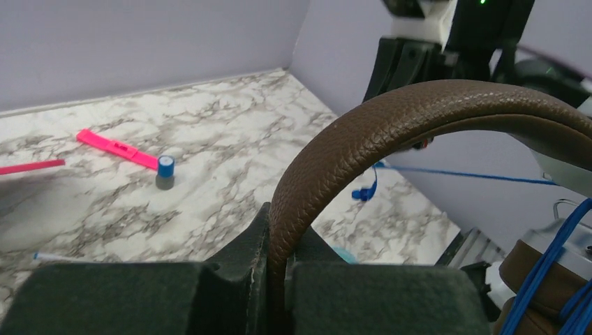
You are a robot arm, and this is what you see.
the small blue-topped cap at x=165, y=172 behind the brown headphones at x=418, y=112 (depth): 45cm.
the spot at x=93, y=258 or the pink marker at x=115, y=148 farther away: The pink marker at x=115, y=148.
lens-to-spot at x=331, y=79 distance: 94cm.
